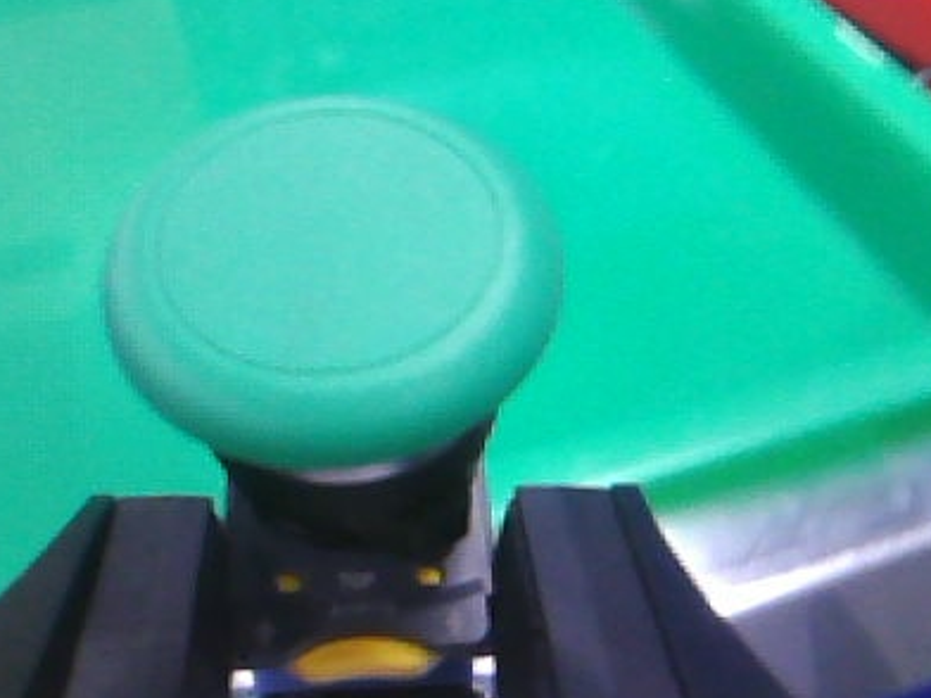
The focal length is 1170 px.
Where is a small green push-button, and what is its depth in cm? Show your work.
Pixel: (338, 271)
Edges: (108, 283), (559, 283)
Size in the image = 559 - 108 = 451 px
Physical size ≈ 3.6 cm
Distance = focal length × physical size / size in the image = 1170 × 3.6 / 451 = 9.3 cm
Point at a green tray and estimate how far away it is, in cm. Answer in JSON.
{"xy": [803, 255], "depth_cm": 28.7}
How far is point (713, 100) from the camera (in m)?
0.334
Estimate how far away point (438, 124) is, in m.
0.104
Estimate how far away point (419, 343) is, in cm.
8.6
